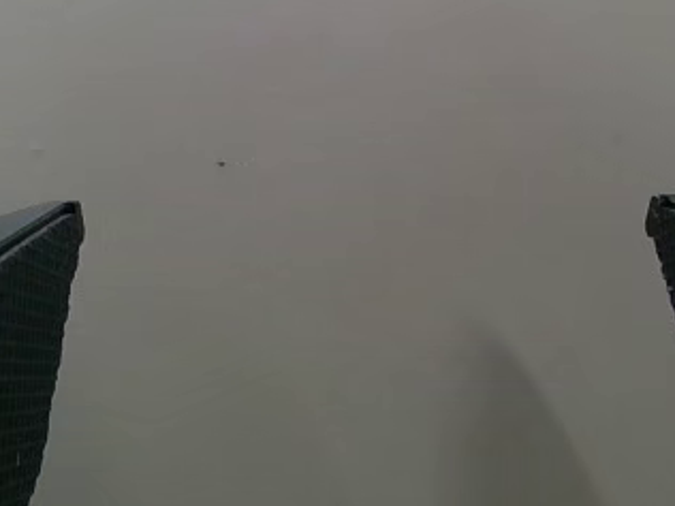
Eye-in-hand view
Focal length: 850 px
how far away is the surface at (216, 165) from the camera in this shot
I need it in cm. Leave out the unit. 15.9
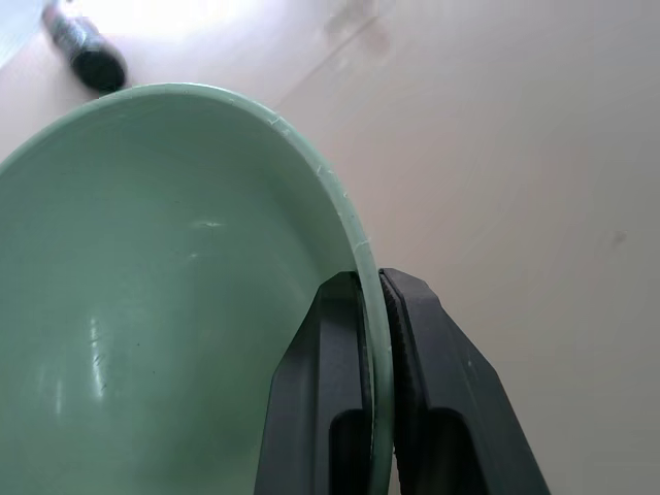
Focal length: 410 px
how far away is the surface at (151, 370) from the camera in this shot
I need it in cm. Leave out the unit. 12.8
